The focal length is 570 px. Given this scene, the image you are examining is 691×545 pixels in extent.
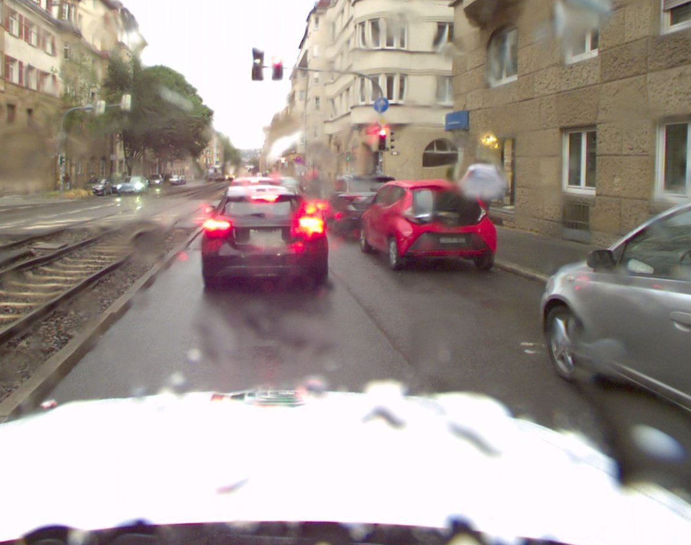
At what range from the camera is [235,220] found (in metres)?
7.56

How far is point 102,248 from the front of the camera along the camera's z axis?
40.3 ft

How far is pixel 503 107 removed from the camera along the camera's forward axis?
15.8 meters

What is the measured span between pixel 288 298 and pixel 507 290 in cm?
287

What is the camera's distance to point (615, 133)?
1140 centimetres

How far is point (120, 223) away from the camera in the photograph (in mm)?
16552

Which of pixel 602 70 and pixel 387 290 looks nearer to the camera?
pixel 387 290

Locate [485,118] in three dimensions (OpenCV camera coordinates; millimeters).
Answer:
(3959, -4503, 17134)

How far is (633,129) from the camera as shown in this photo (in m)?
10.9

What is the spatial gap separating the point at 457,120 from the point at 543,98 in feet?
15.8

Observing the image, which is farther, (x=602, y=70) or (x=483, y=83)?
(x=483, y=83)

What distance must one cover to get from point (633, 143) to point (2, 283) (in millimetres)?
10919

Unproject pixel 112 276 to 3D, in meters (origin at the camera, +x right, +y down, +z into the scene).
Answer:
(-3.80, 0.09, 8.86)

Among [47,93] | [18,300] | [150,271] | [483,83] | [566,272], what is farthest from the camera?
[47,93]

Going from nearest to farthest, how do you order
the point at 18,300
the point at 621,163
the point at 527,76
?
the point at 18,300 → the point at 621,163 → the point at 527,76

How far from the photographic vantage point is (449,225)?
9470mm

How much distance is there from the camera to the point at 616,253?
416 cm

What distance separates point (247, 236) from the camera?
24.9 ft

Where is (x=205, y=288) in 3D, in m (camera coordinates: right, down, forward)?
(-1.93, 0.22, 7.65)

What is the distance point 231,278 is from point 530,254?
5863 millimetres

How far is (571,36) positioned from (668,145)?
391 centimetres

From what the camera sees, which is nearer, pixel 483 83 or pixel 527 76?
pixel 527 76

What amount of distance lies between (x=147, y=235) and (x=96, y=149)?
44949 mm
